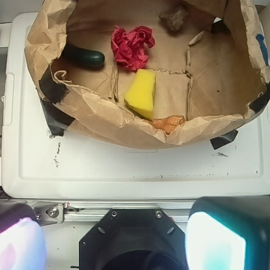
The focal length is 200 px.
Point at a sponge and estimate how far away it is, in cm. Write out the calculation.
Position in the image: (142, 93)
Endpoints: (138, 113), (141, 69)
Size in the image = √((141 − 138)² + (113 − 69)²) = 44 px
True size ≈ 6.0 cm
Depth = focal length × true size ÷ size in the image = 200 × 6.0 ÷ 44 = 27.3 cm
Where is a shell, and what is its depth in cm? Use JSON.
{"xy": [168, 123], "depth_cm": 26.7}
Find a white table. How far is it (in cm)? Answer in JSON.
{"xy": [135, 173], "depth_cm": 28.8}
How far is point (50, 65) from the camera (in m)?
0.18
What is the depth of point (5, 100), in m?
0.30
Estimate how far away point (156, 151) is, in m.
0.29
